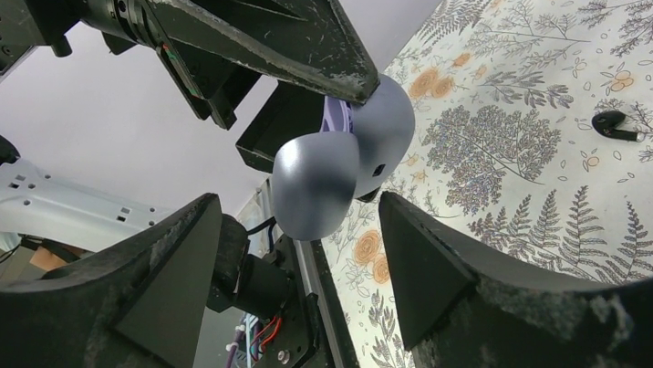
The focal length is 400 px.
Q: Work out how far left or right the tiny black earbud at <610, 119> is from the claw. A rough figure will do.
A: Right 21 centimetres.
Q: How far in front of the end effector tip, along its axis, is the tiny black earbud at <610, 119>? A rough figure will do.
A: About 10 centimetres.
